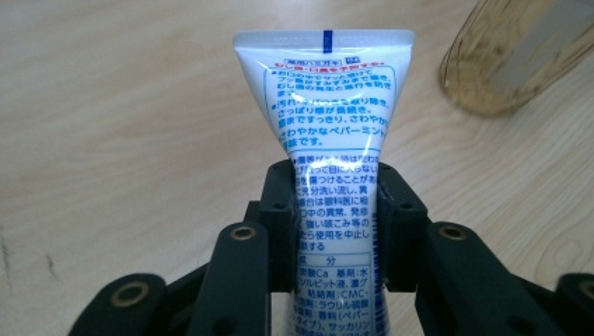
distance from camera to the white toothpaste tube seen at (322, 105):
3.6 inches
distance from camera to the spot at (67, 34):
9.9 inches
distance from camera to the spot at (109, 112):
8.7 inches
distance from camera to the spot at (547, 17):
6.6 inches
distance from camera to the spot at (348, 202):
3.4 inches
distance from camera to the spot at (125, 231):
7.3 inches
